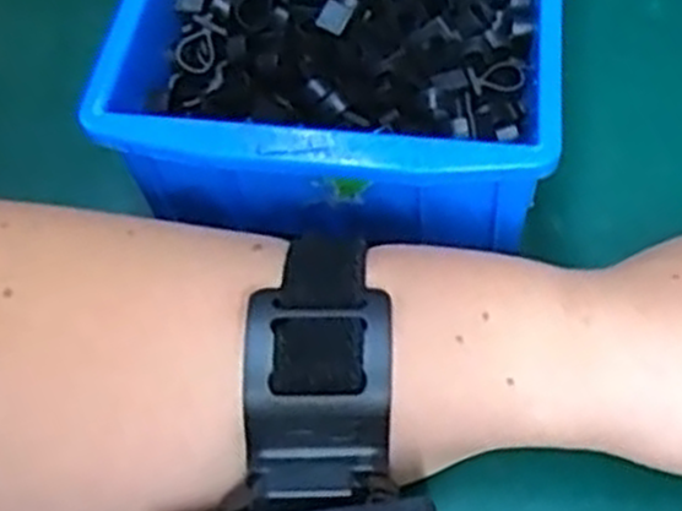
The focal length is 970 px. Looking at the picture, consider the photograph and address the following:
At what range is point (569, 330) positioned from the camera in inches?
9.63

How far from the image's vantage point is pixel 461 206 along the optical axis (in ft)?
0.947

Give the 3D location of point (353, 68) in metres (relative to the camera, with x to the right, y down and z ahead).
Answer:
(0.005, -0.060, 0.306)

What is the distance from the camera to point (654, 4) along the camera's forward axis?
37.4 cm

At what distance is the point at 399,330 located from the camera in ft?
0.801

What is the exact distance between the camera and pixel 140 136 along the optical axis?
0.274 meters

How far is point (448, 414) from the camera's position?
0.244 metres

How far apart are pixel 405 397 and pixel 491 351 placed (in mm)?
24

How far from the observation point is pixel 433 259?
26.4 centimetres

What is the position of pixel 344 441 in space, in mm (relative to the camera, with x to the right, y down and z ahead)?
(2, 45, 245)

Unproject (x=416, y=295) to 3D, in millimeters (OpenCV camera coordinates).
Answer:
(21, 10, 251)

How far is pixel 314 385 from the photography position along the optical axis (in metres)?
0.236

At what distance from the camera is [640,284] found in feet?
0.838
